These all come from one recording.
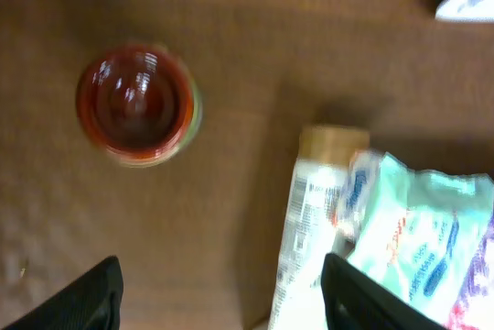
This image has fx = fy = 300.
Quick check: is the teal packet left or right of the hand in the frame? right
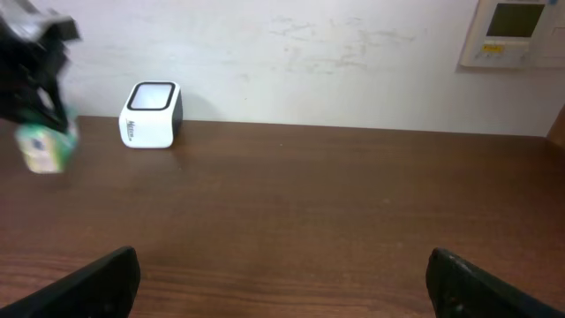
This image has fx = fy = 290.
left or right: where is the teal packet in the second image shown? left
